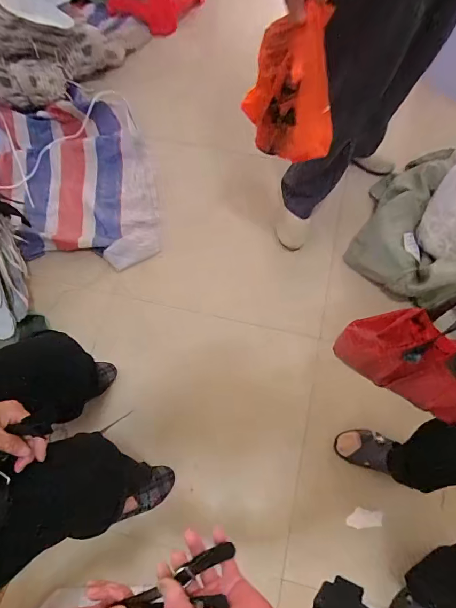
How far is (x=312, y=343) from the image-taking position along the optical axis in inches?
42.89

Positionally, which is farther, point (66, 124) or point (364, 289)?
point (66, 124)

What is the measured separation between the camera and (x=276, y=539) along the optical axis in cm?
84.8

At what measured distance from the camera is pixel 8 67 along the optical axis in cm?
125.9

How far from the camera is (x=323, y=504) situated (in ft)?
3.031

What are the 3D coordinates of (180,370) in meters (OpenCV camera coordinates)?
(-0.131, 0.187, 1.037)

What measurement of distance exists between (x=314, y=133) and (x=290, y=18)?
7.72 inches

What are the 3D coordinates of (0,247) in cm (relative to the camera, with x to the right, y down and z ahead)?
(-58.4, -14.0, 98.0)

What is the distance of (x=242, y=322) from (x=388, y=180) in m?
0.681

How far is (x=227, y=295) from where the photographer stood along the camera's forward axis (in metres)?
1.149

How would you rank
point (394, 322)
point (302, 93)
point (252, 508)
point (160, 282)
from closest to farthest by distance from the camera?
point (394, 322), point (302, 93), point (252, 508), point (160, 282)

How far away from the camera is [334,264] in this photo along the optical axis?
118.1 centimetres

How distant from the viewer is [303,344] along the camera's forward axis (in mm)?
1093

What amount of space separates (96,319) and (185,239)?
0.364 meters

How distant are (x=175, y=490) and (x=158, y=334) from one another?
0.413m

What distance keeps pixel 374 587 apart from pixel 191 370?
0.656m

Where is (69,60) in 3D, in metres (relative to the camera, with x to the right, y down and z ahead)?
(-0.530, -0.796, 1.362)

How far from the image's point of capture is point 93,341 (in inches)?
39.76

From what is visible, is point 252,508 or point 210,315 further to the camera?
point 210,315

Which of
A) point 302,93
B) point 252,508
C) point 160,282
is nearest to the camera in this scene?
point 302,93

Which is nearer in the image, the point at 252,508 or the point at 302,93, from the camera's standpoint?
the point at 302,93

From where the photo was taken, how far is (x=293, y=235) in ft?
3.969

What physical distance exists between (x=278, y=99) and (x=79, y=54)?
948 mm
